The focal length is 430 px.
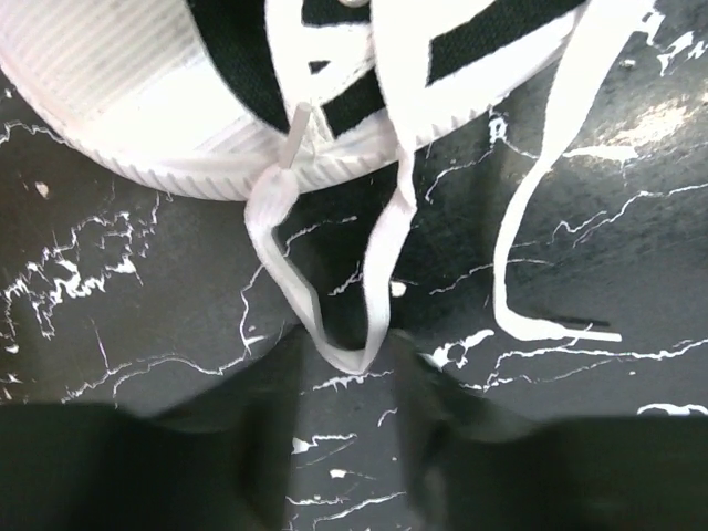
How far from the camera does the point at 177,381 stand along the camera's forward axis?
172mm

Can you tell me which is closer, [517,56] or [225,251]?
[517,56]

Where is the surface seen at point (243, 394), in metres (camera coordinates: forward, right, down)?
(0.081, -0.021, 0.024)

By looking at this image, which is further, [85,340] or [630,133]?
[85,340]

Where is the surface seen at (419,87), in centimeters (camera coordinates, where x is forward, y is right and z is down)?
(8.4, 1.3, -3.6)

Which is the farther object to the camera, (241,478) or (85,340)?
(85,340)

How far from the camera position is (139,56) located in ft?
0.278

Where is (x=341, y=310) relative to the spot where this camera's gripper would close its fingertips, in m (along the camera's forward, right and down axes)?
(0.001, -0.003, -0.005)

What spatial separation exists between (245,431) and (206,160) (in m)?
0.057

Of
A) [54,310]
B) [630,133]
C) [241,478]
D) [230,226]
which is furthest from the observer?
[54,310]

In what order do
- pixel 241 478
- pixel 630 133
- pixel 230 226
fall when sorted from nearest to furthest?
1. pixel 241 478
2. pixel 630 133
3. pixel 230 226

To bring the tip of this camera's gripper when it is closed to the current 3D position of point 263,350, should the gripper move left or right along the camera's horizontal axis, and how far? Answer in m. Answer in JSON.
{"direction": "left", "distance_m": 0.021}

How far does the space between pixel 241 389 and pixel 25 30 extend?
8.3 centimetres

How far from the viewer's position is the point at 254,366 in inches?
3.73

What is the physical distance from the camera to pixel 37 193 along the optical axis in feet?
0.482

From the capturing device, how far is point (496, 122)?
0.120 m

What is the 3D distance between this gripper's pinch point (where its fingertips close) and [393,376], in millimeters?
27

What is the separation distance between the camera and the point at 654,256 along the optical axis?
130mm

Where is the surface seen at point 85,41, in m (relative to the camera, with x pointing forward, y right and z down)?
(0.084, -0.053, -0.045)

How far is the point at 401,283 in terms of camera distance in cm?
14.4

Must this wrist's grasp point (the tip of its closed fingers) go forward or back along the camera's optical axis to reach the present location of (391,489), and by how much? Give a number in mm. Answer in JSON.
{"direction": "forward", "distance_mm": 33}

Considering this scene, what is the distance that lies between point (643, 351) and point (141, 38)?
167 mm

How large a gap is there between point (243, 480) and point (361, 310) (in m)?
0.080

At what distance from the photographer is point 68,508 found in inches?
1.37

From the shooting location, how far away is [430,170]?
128 millimetres

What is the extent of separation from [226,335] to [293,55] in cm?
10.9

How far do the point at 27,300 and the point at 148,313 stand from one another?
0.051 m
